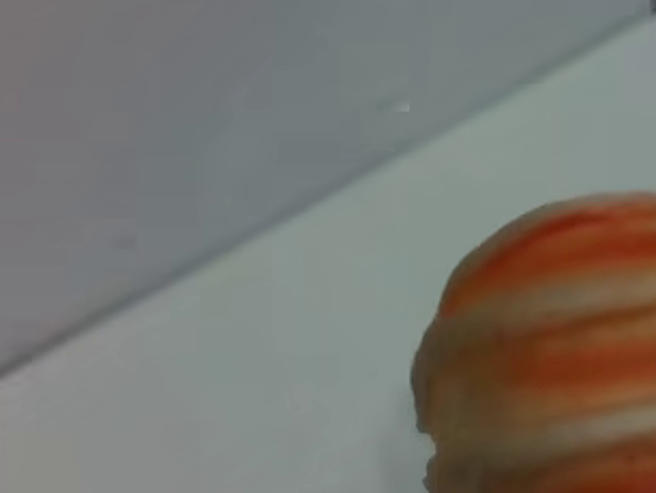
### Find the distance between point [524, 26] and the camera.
0.398 m.

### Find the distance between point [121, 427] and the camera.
0.370 m.

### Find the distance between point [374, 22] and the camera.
0.365 m.

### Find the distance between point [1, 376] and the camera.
0.391 m.

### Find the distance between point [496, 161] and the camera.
0.394 m.

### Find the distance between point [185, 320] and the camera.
0.385 m.

